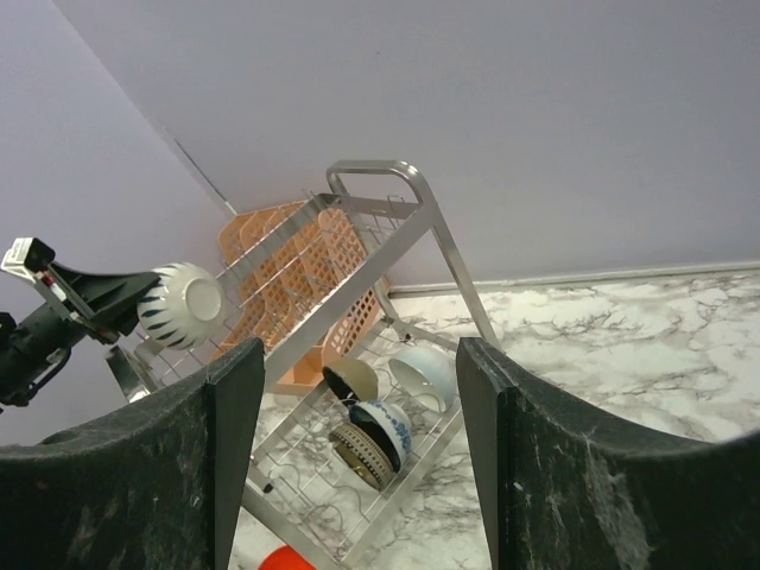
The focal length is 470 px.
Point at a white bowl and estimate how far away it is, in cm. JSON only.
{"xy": [181, 311], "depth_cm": 55.7}
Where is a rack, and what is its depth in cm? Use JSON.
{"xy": [299, 492], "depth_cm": 79.2}
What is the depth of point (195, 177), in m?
1.09
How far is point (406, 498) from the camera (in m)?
0.70
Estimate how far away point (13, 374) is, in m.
0.50
